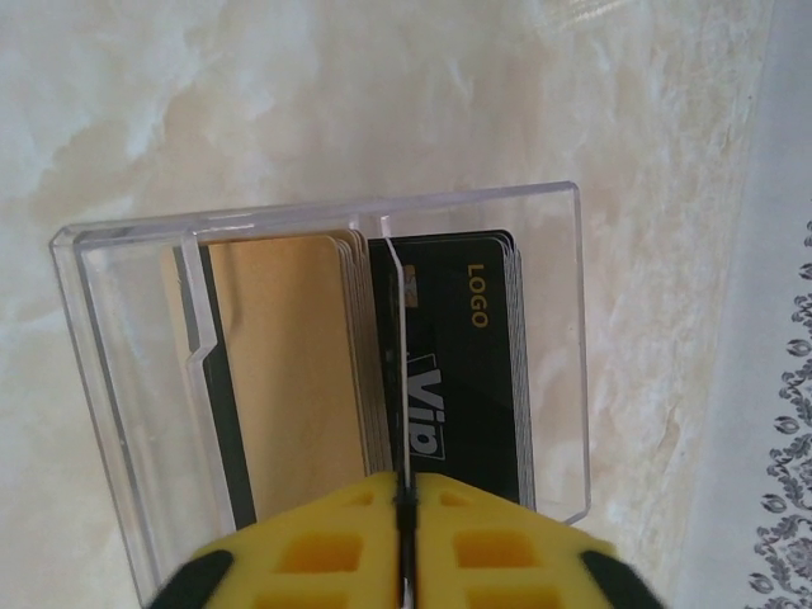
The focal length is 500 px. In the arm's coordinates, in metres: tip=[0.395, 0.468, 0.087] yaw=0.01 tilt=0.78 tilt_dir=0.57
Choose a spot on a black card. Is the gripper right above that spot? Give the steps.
Black card: at (458, 333)
Going straight down, the gripper lands at: (332, 458)
Offset right in the picture ≈ 0.026 m
Offset up in the picture ≈ 0.028 m
Picture right, in the arm's axes = (cos(yaw), sin(yaw)) = (cos(0.01), sin(0.01)) = (1.000, 0.010)
Picture up, in the arm's axes = (-sin(yaw), cos(yaw)) = (-0.010, 1.000)
Move = offset right × picture right + offset up × picture up = 0.026 × (1.000, 0.010) + 0.028 × (-0.010, 1.000) = (0.026, 0.028) m
New position = tip + move = (0.395, 0.468) + (0.026, 0.028) = (0.421, 0.496) m
Length of the move = √(0.026² + 0.028²) = 0.038 m
Lined up (within 0.02 m)? 0.038 ≥ 0.02, so no
